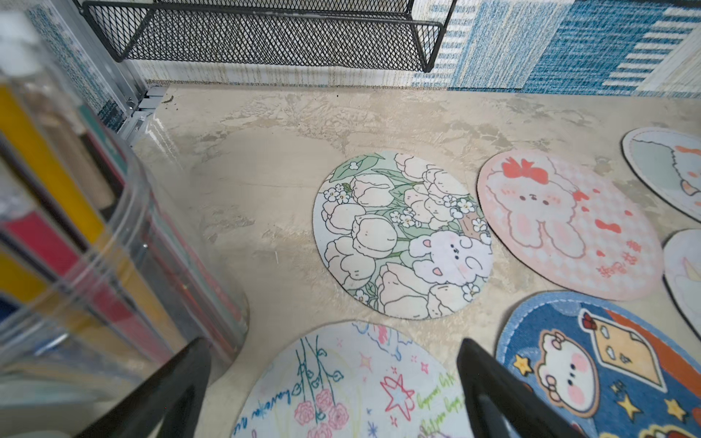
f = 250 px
Prompt: how far do I still have to push forward to be even with the pink coaster @ (568,224)
(Unit: cm) Leave out the unit.
Response: 15.6

Prompt: What's the horizontal offset of the blue-rimmed coaster @ (614,376) from the tool tip in this view? (Unit: cm) Leave out the unit. Count right as positive.
Response: 20.3

Prompt: Would moving the gripper 3 cm in its pointing direction leave it still before the blue-rimmed coaster @ (614,376)?
Response: yes

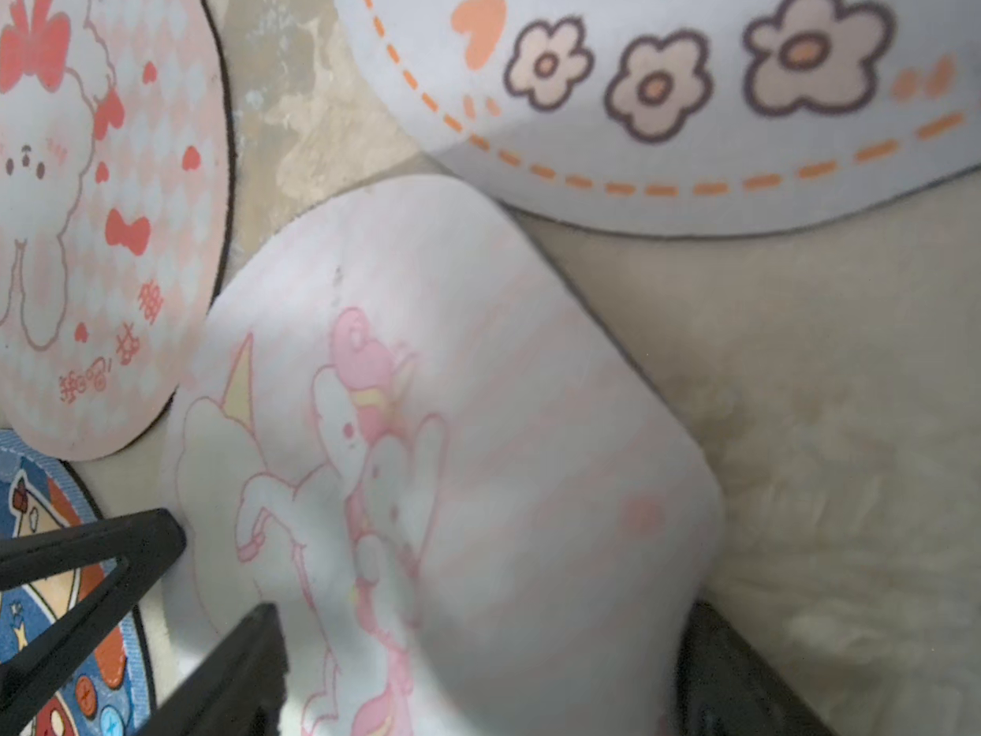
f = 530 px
Prompt: how far do I still have to push forward to be even with the curled pink coaster @ (434,476)
(Unit: cm) Leave out the unit.
Response: 2.4

Prompt: What's the horizontal offset of the curled pink coaster @ (434,476) from the tool tip in this view? (Unit: cm) Leave out the unit. Count right as positive.
Response: -1.0

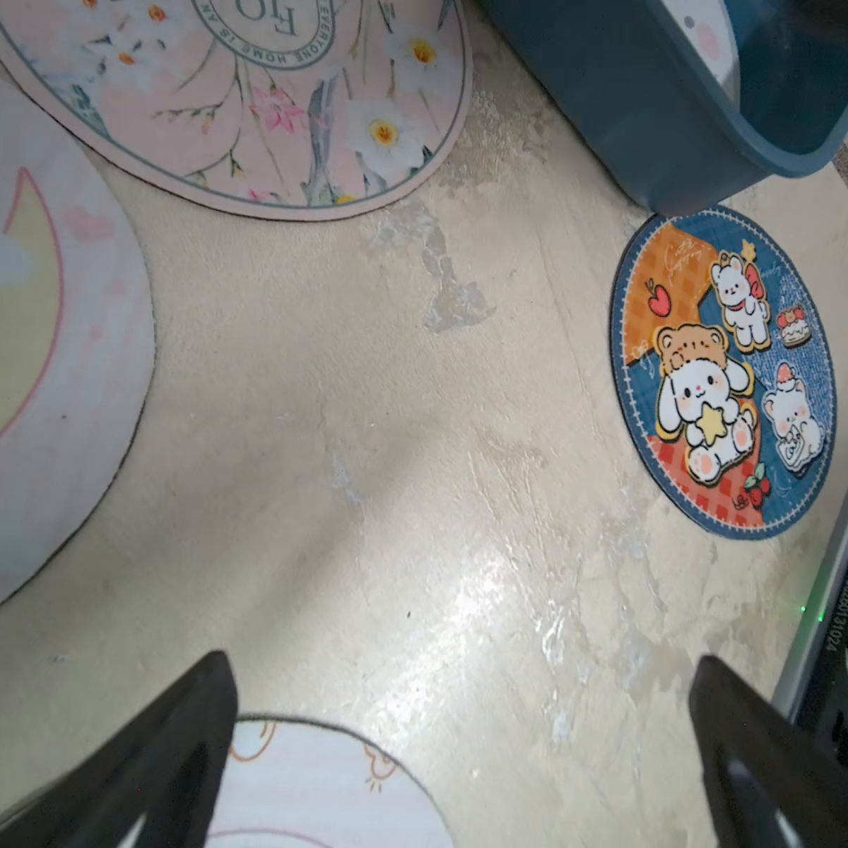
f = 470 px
Prompt: how far do I still have to push forward to be even with the blue-rimmed coaster @ (725,378)
(Unit: cm) Leave out the unit.
Response: 17.7

Prompt: What's the horizontal offset of the pink coaster @ (287,110) from the tool tip in this view? (Unit: cm) Leave out the unit. Count right as positive.
Response: -7.0

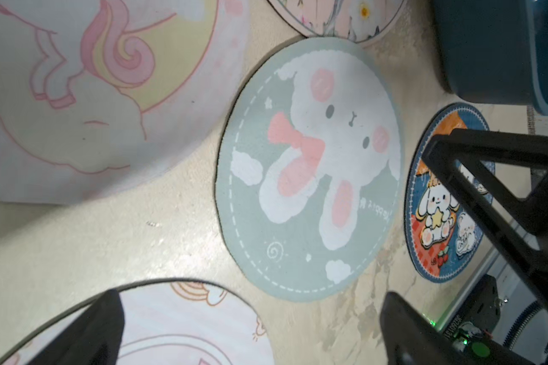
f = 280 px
Prompt: how far do I still have to push forward to be even with the pink unicorn coaster @ (39,94)
(Unit: cm) Leave out the unit.
Response: 5.3

Prompt: What's the horizontal offset of the pink unicorn coaster @ (39,94) from the tool tip in this view? (Unit: cm) Leave out the unit. Positive means right.
Response: -9.2

